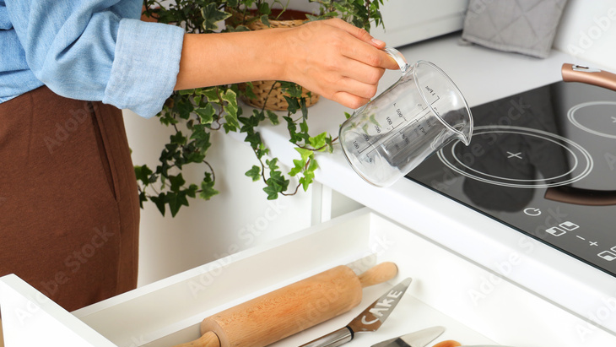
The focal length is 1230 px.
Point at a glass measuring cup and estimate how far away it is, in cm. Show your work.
Location: (405, 122)
Endpoints: (353, 166), (452, 84)
Apparent span = √((452 - 353)² + (166 - 84)²) = 129 px
True span ≈ 14.8 cm
Distance from the camera = focal length · true span / apparent span = 1230 · 14.8 / 129 = 141.1 cm
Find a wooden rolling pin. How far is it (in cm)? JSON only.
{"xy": [276, 316], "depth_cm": 150.6}
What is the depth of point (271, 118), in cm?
166.9
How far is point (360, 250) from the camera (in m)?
1.696
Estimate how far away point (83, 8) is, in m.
1.335
